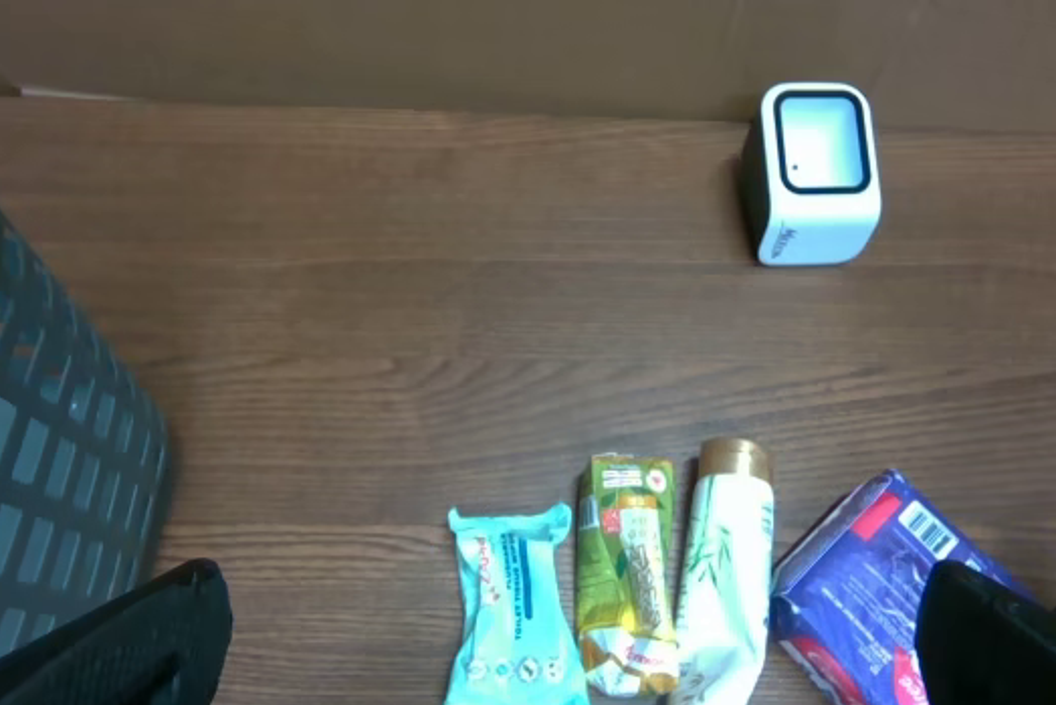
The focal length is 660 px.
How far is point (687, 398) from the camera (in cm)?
47.9
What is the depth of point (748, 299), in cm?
51.9
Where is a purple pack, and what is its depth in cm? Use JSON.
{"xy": [853, 572], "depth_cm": 37.9}
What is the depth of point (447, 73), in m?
0.573
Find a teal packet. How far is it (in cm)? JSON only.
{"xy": [515, 685], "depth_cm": 36.6}
